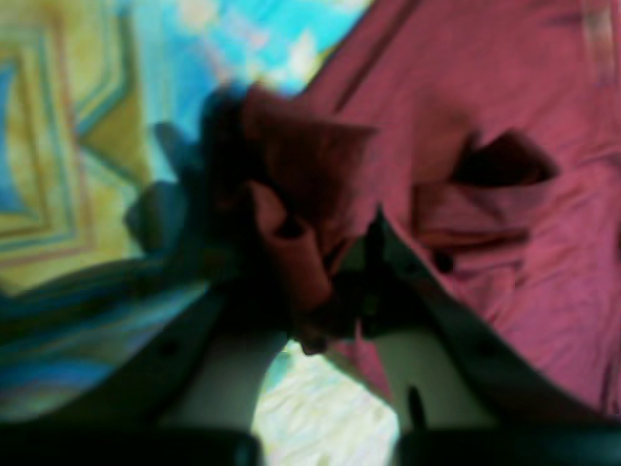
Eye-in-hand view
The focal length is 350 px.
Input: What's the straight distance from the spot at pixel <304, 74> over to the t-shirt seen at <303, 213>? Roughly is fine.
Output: 51mm
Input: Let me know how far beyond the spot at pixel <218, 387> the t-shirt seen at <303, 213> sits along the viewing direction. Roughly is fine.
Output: 20mm
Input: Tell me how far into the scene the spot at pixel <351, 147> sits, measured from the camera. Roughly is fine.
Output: 86mm
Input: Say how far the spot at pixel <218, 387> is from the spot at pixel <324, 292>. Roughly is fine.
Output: 33mm
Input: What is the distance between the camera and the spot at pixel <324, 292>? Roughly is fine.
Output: 91mm
